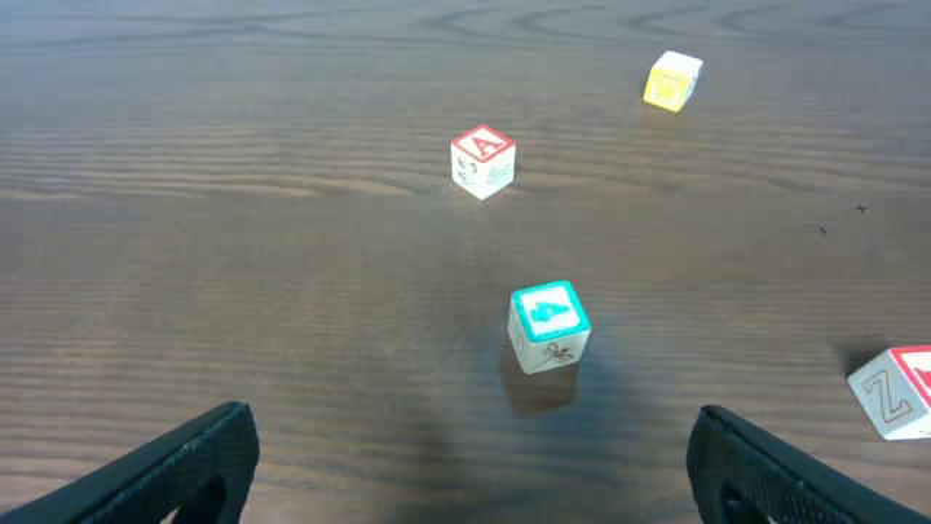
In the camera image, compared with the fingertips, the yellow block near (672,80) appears higher.
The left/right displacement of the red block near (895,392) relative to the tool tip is 18.2 centimeters to the right.
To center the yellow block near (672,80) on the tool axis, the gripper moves 15.3 centimeters to the right and 4.0 centimeters up.
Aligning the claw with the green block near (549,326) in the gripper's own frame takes 3.6 centimeters to the right and 4.6 centimeters down.
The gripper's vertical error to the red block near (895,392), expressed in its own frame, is 6.5 centimeters down.
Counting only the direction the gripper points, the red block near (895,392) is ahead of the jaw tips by 8.4 centimeters.
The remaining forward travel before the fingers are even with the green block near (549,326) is 10.6 centimeters.
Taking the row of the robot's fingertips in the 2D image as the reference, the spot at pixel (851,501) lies below it.
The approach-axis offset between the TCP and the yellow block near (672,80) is 30.7 centimeters.
